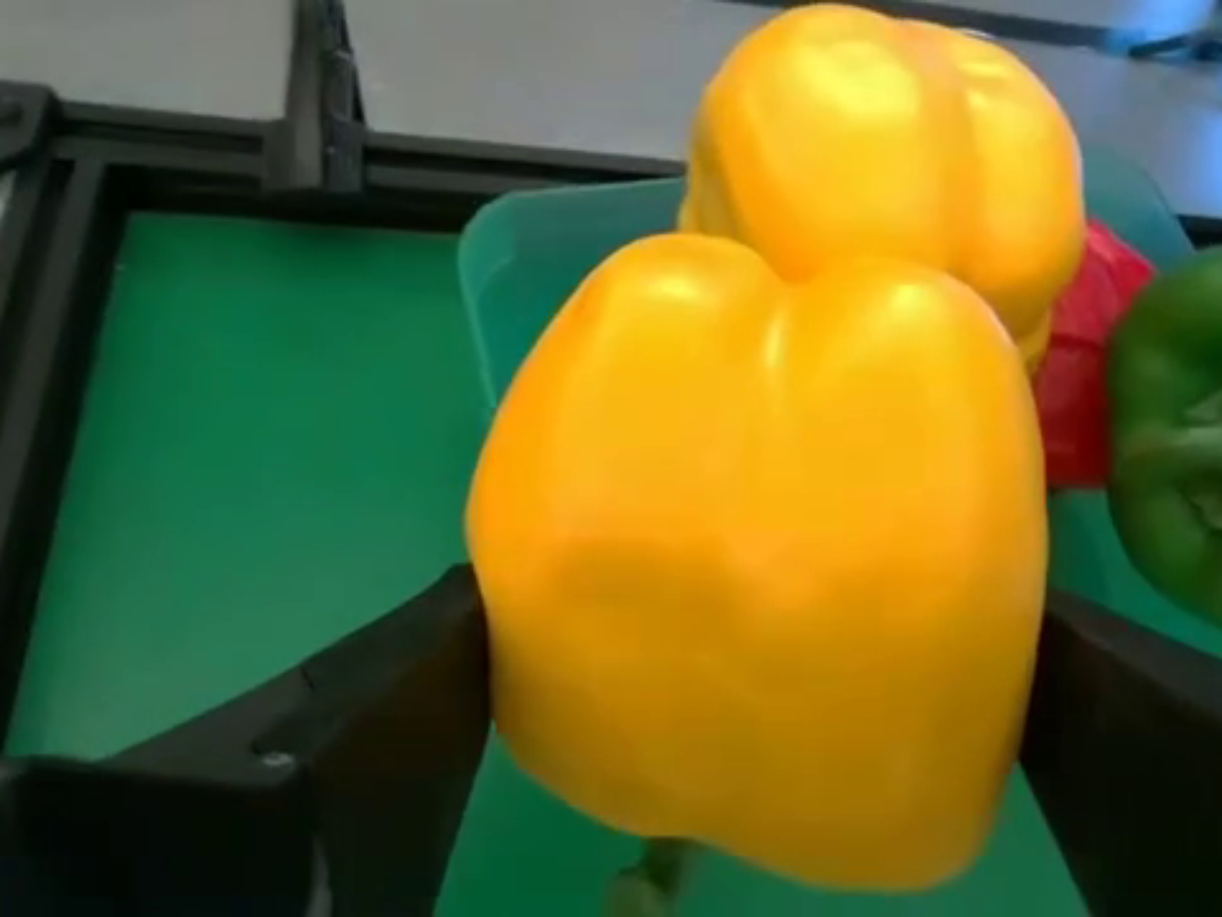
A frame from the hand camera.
gripper opening for the yellow pepper @ (754,523) (centimeters) = 6
the yellow pepper @ (754,523) camera range (centimeters) = 8
